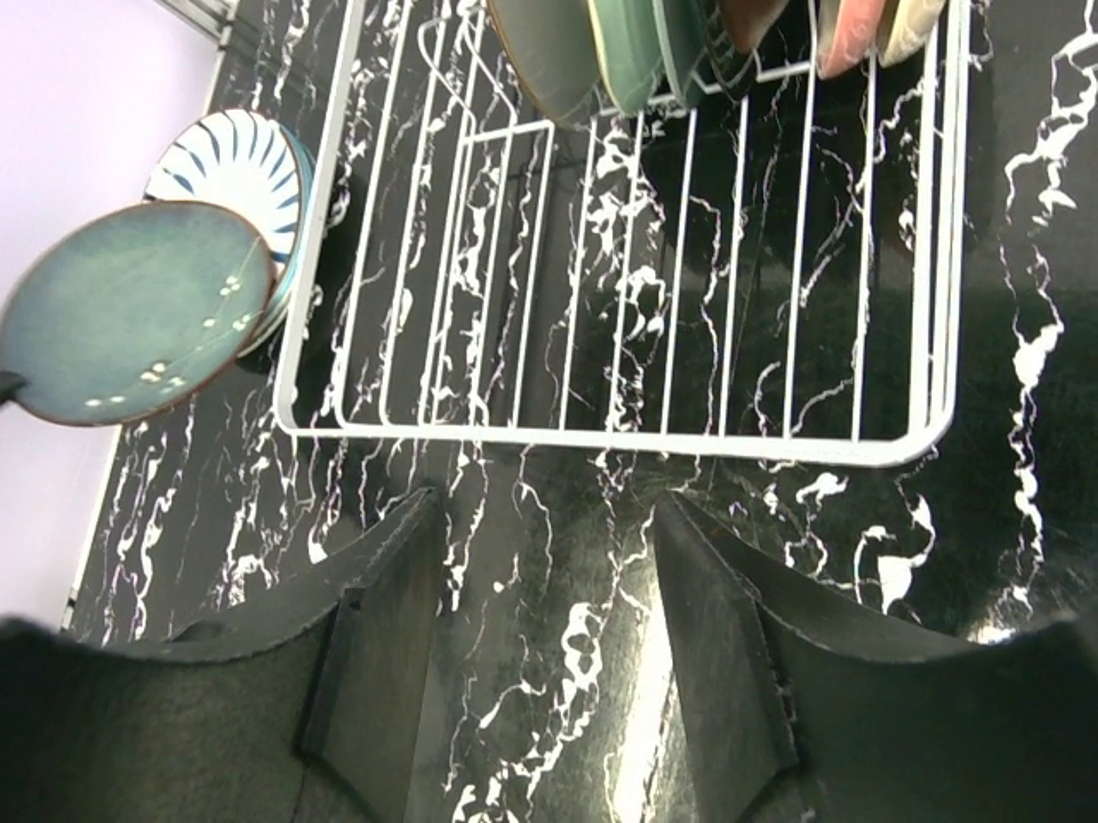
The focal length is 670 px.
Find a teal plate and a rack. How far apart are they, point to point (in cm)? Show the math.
Teal plate: at (139, 307), depth ≈ 53.0 cm
Rack: at (527, 283), depth ≈ 42.5 cm
Offset in the image plane ≈ 31.3 cm
Depth offset = 53.0 - 42.5 = 10.5 cm
Straight-line distance = sqrt(offset in the image plane^2 + depth offset^2) = sqrt(31.3^2 + 10.5^2) = 33.0 cm
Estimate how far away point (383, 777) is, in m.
0.10
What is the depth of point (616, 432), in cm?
36.7
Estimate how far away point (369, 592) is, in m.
0.09
